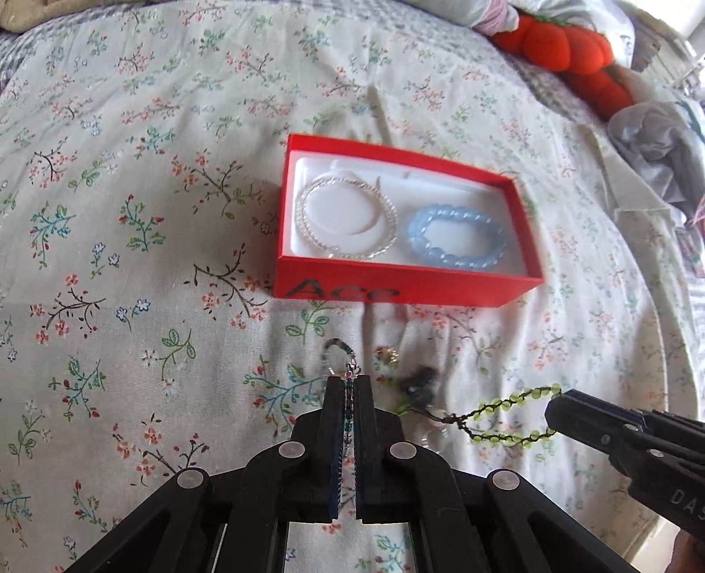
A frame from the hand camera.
Depth estimate for the point at (x=262, y=221), please.
A) 39.1 centimetres
B) 70.1 centimetres
C) 21.8 centimetres
D) 125.9 centimetres
Answer: C
Does the point at (x=446, y=122) appear closer to the camera than the point at (x=95, y=422) in this picture?
A) No
B) Yes
Answer: A
What's the depth to the point at (x=335, y=239)?
A) 19.2 centimetres
B) 40.0 centimetres
Answer: A
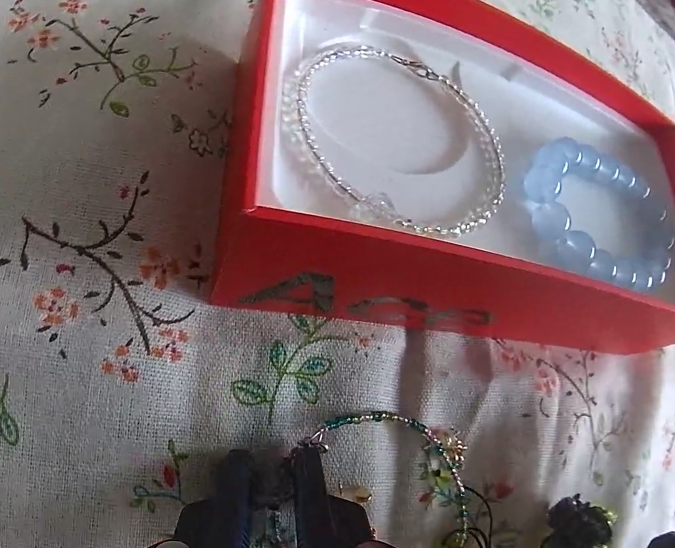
Depth estimate for the point at (x=32, y=118), please.
A) 11.2 centimetres
B) 15.8 centimetres
Answer: A
Does the point at (x=166, y=296) appear closer to the camera than the point at (x=138, y=41) in this picture?
A) Yes
B) No
Answer: A
What's the depth to the point at (x=236, y=74)?
A) 14.5 centimetres
B) 27.2 centimetres
Answer: A
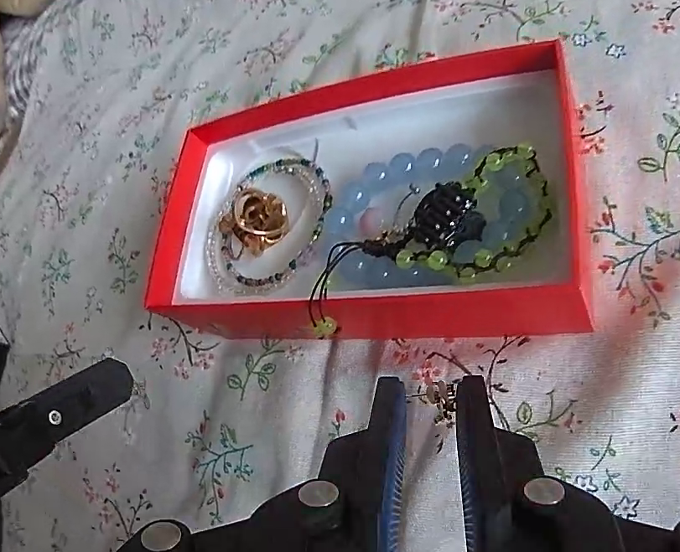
Depth estimate for the point at (x=320, y=228), please.
A) 12.0 centimetres
B) 34.0 centimetres
C) 20.2 centimetres
Answer: C
Does the point at (x=387, y=229) appear closer to the camera than the point at (x=340, y=412) in this picture?
A) No
B) Yes
Answer: B
What's the depth to the point at (x=308, y=536)?
A) 13.3 centimetres
B) 7.3 centimetres
Answer: B
